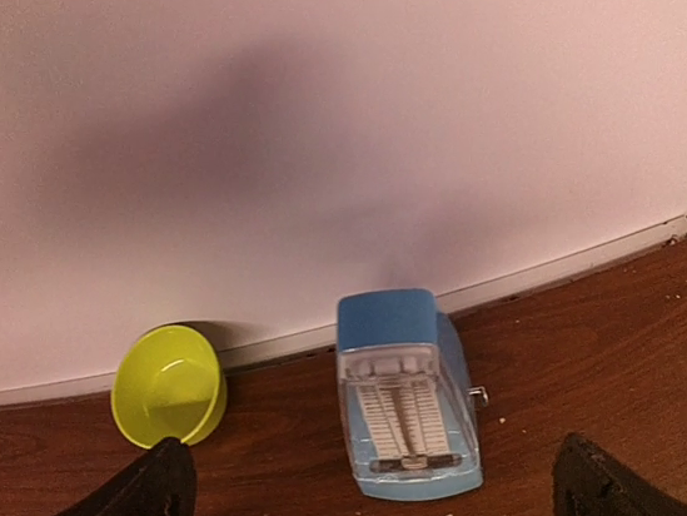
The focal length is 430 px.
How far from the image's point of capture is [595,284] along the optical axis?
350 millimetres

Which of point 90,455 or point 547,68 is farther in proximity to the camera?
point 90,455

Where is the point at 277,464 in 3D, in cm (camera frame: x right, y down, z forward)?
(-5.6, 17.1, 32.4)

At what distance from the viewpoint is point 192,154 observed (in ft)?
0.783

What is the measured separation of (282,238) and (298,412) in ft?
0.501

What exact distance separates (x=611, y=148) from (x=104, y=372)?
541 millimetres

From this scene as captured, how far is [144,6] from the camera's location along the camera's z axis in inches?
6.61

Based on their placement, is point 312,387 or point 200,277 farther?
point 312,387

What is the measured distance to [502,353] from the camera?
0.337 meters

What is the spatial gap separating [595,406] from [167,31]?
1.281 ft

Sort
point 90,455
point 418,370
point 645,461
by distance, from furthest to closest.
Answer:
point 90,455
point 645,461
point 418,370

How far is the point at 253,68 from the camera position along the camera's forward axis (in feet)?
0.674

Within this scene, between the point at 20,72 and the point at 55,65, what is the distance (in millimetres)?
24

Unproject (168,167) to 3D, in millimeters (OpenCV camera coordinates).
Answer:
(-108, -55, 242)

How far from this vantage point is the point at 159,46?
0.186m

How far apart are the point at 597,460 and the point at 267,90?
8.62 inches

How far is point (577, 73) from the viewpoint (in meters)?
0.228

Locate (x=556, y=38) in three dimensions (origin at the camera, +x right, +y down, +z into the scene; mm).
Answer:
(127, -131, 208)

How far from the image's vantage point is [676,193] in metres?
0.342

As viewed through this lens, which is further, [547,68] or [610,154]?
[610,154]

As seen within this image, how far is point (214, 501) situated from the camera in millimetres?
311

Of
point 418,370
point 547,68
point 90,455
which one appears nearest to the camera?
point 418,370

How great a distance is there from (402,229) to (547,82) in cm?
15.0
